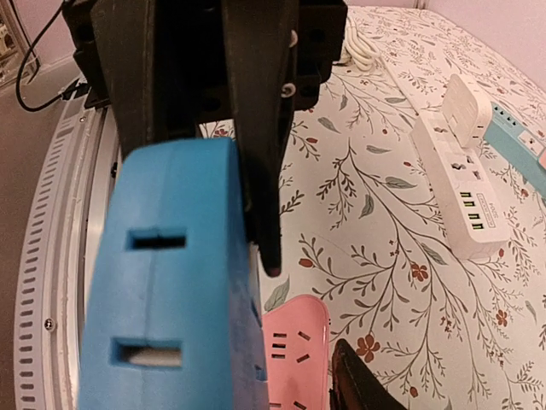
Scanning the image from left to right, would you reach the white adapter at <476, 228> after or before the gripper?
after
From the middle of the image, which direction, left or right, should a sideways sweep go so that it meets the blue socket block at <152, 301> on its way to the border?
left
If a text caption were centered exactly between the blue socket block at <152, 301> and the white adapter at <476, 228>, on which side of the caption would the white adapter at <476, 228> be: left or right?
right
